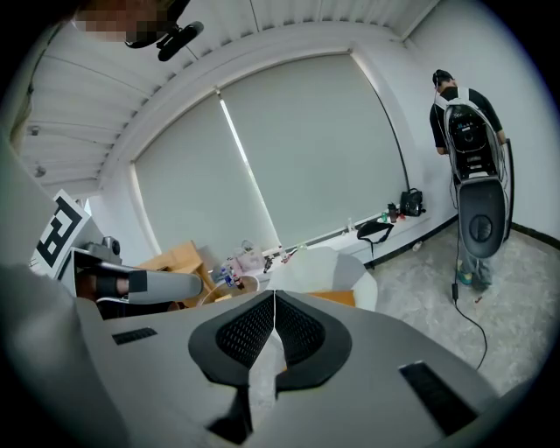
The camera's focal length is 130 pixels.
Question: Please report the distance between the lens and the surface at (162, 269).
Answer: About 1.32 m from the camera.

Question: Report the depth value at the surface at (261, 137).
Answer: The surface at (261, 137) sits about 1.18 m away.

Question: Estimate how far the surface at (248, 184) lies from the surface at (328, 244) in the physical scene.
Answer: Just about 1.07 m.

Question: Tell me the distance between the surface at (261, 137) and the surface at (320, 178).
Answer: That's roughly 0.73 m.

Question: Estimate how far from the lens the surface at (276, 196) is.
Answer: About 1.33 m from the camera.

